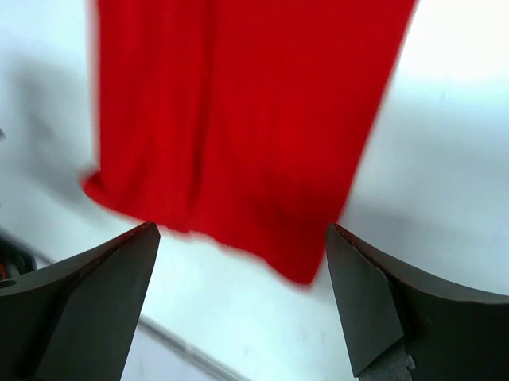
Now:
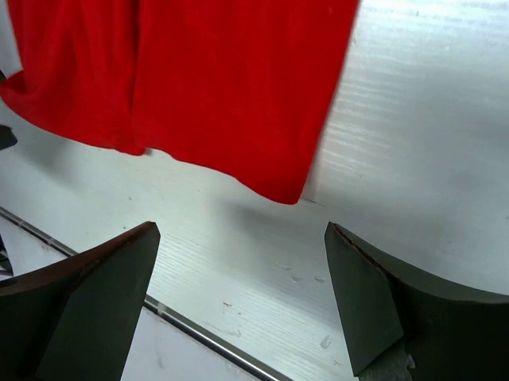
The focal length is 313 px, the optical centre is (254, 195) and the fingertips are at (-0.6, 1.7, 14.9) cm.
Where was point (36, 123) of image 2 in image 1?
[108, 209]
